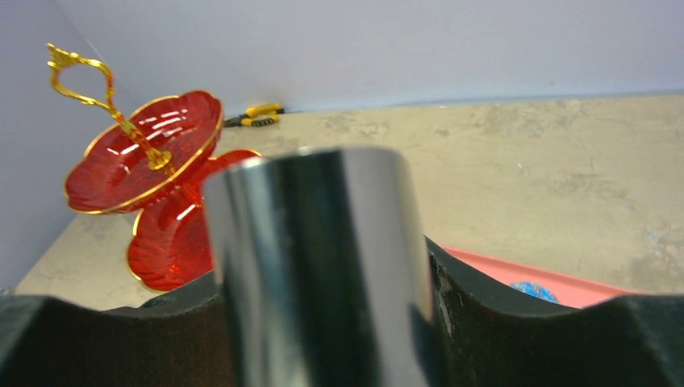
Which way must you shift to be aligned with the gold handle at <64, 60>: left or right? left
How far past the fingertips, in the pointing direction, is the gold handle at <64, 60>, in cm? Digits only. 15.5
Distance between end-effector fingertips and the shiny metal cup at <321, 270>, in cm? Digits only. 6.8
